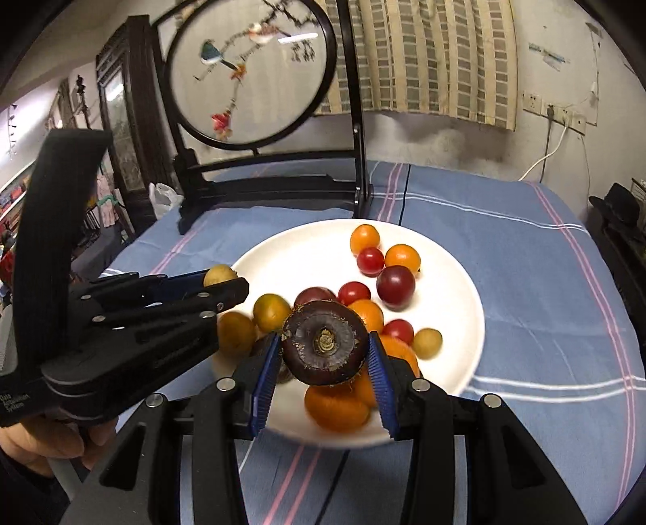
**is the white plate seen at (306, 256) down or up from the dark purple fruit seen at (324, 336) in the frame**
Up

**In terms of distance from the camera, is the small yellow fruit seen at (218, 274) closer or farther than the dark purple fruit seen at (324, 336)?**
Farther

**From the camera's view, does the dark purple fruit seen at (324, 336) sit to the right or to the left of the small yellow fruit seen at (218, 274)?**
Right

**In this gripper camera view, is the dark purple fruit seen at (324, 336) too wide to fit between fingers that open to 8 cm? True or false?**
False

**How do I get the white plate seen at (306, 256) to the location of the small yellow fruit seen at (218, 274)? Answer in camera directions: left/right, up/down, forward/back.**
5.4 cm left; 2.2 cm down; 12.9 cm back

